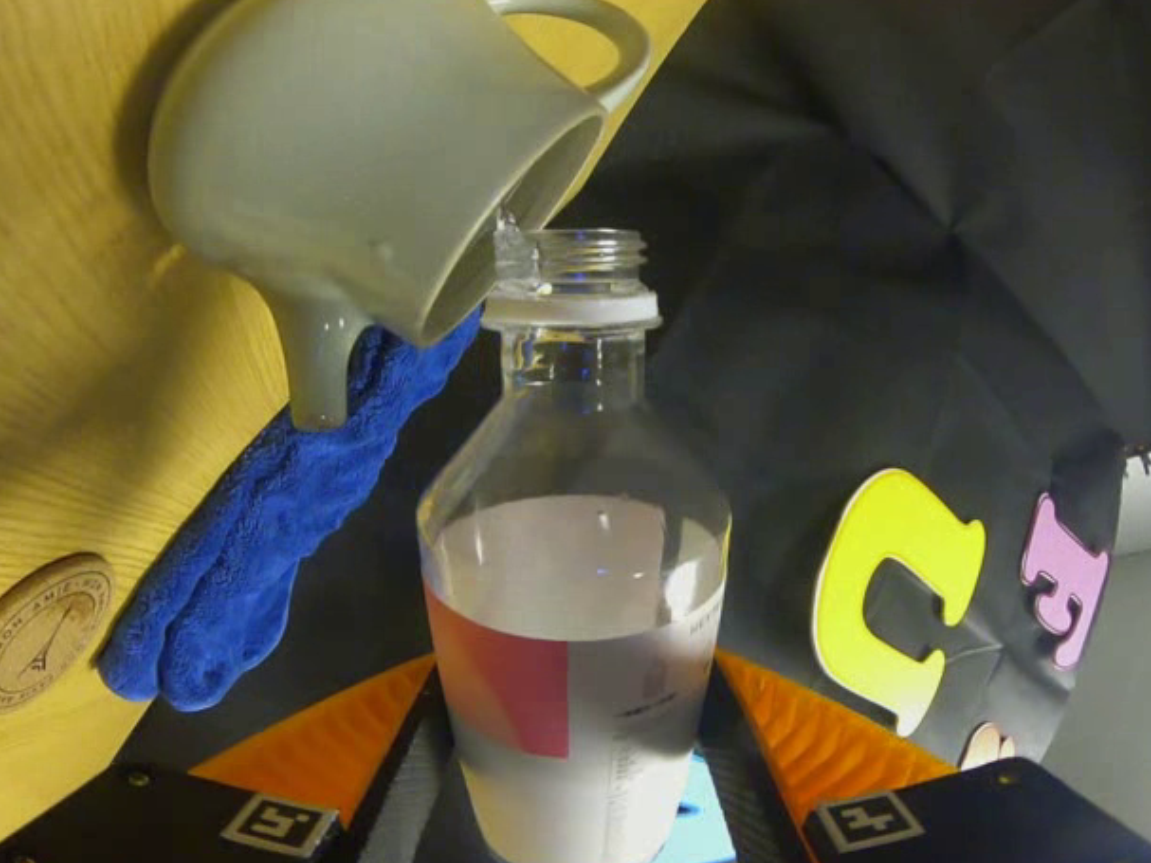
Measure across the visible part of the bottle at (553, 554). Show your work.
Physical span ≈ 5.3 cm
Endpoints: (421, 546), (726, 566)
Apparent span = sqrt((726 - 421)^2 + (566 - 546)^2) = 306 px
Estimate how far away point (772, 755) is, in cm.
8.6
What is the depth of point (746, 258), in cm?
53.8
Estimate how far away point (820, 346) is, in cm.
54.4
